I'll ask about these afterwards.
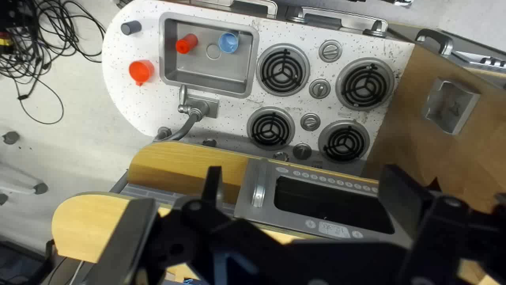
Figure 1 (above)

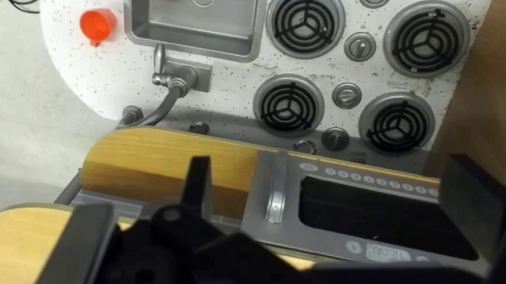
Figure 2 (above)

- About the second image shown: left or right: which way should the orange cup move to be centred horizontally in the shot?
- right
